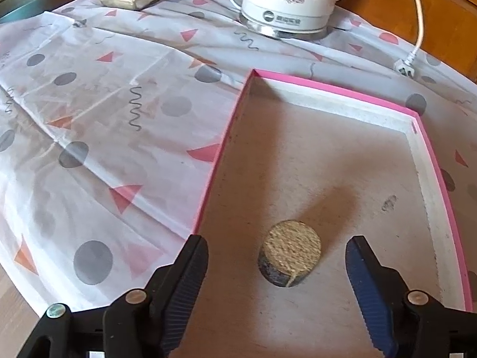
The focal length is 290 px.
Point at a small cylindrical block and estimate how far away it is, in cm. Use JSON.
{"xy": [291, 253], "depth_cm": 15.5}
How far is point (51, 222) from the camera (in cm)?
15.7
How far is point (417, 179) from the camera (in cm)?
25.1
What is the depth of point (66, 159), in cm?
19.2
